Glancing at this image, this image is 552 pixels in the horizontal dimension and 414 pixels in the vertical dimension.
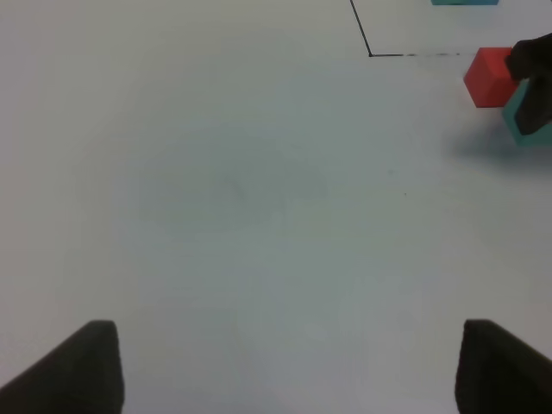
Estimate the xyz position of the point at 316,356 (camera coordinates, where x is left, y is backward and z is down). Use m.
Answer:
(-0.024, -0.351, 0.098)

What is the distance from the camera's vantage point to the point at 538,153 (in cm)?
48.2

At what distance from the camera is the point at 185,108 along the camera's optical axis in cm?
47.1

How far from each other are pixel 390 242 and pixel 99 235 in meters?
0.221

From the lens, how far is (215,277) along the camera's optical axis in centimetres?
37.8

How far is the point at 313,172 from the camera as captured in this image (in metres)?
0.443

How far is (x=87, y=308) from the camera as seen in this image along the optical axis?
1.168 feet

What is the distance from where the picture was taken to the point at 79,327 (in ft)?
1.142

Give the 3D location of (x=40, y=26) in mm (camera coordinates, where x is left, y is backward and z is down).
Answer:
(232, -511, -178)

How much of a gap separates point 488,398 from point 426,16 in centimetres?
55.1

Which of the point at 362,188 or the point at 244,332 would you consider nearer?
the point at 244,332

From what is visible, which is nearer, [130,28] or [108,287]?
[108,287]

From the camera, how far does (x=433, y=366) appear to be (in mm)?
355

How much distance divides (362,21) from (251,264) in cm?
32.1

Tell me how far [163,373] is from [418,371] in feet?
0.551

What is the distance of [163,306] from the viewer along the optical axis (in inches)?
14.25
